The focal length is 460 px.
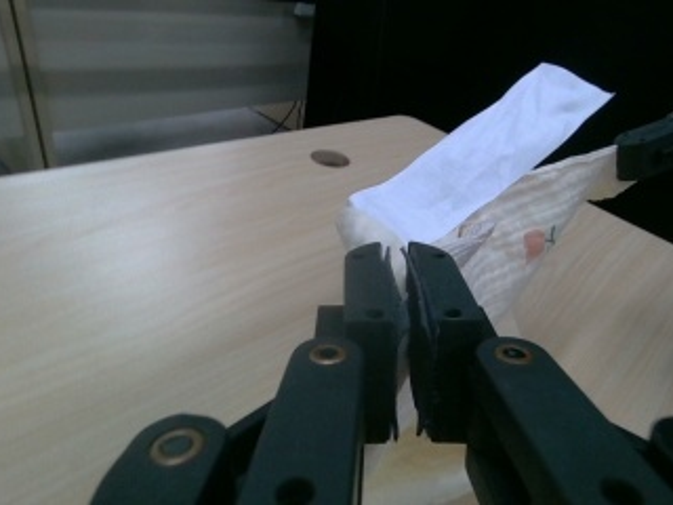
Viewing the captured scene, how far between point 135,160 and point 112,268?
0.571 feet

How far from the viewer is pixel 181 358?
28.2cm

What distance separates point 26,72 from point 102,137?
2.086ft

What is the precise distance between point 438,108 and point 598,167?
40.49 inches

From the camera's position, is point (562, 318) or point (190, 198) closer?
point (562, 318)

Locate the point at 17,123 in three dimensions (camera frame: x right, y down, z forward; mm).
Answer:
(-893, -363, 1301)

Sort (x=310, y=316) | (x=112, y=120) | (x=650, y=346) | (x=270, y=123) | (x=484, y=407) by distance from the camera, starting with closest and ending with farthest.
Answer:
(x=484, y=407) < (x=310, y=316) < (x=650, y=346) < (x=112, y=120) < (x=270, y=123)

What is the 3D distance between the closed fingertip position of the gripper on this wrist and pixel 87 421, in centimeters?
20.7

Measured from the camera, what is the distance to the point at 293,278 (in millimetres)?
362

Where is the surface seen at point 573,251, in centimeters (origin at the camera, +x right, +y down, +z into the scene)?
(25.2, -0.1, 47.6)

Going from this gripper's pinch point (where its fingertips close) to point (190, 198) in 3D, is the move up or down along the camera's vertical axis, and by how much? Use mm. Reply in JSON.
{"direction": "up", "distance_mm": 58}

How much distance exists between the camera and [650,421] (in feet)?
0.995

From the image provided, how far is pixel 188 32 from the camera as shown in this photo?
150.8cm

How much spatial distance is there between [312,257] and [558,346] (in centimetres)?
20.9

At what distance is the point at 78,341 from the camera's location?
0.281m

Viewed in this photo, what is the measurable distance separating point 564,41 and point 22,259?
0.990m

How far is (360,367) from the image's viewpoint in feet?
0.223

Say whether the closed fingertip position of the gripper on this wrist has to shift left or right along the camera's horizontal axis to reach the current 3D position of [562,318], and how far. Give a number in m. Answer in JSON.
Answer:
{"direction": "right", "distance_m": 0.178}

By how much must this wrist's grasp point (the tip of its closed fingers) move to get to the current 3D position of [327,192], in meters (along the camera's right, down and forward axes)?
(-0.023, -0.071, 0.374)

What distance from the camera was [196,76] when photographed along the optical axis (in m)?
1.608

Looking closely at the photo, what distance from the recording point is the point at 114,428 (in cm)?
24.0

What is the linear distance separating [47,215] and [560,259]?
47.1 centimetres

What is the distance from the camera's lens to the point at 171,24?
4.779 feet

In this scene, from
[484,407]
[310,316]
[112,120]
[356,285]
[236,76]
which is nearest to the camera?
[484,407]

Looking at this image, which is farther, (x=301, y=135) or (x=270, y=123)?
(x=270, y=123)

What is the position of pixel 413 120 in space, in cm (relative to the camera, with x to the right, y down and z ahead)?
(12.4, -21.2, 73.4)

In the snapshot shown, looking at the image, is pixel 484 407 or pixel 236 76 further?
pixel 236 76
